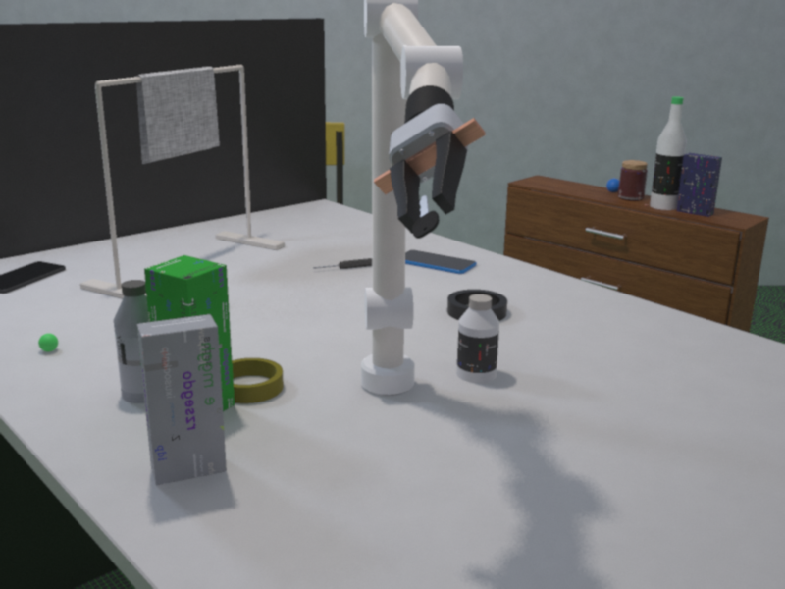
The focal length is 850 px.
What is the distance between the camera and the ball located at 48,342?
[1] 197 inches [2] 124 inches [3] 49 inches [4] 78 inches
3
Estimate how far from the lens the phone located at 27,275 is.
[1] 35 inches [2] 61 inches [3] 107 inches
2
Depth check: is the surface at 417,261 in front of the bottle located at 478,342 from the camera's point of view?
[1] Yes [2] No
2
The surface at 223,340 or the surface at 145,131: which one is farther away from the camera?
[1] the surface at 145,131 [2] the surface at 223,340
1
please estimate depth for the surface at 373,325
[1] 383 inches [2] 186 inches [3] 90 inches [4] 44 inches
4
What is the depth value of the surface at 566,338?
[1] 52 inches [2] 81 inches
1
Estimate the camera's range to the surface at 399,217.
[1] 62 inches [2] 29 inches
2
